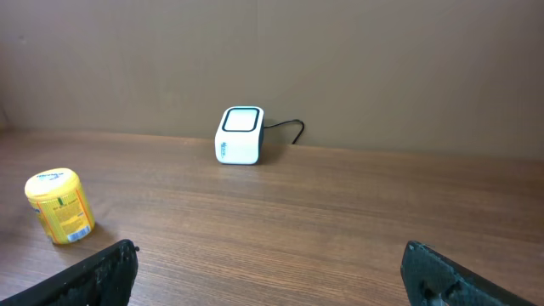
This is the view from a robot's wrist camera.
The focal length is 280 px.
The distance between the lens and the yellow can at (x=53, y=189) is 0.34m.
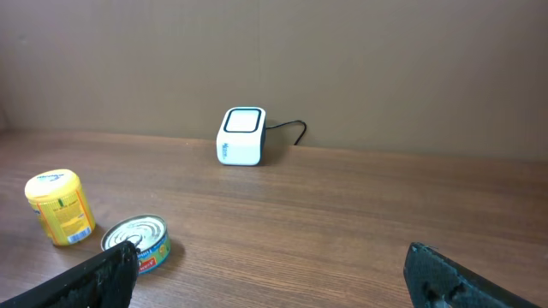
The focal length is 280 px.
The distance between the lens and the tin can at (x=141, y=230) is 0.34m.
